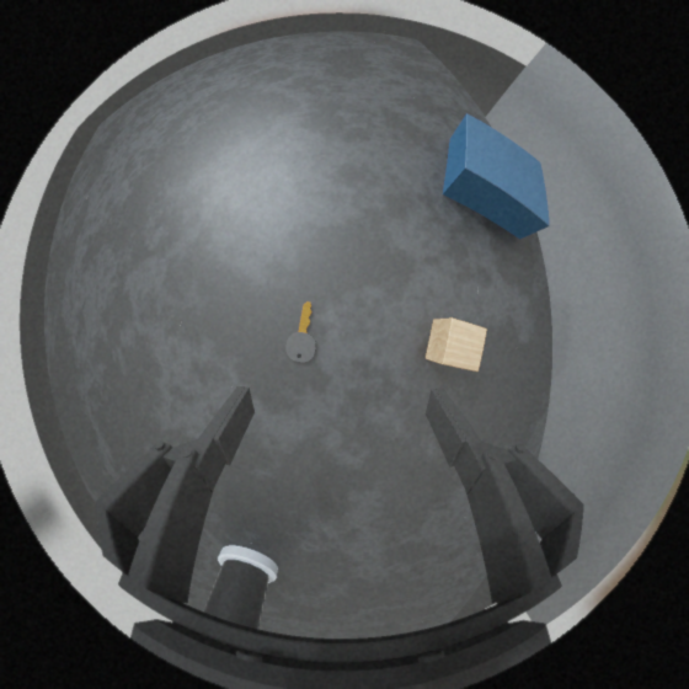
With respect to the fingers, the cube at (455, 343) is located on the right.
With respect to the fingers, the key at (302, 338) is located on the left.
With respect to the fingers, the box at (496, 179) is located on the right.
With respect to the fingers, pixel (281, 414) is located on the left.
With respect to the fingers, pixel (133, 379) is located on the left.
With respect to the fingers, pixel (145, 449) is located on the left.
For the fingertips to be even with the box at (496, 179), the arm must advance 80 millimetres.
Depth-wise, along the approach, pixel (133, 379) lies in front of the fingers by 59 millimetres.
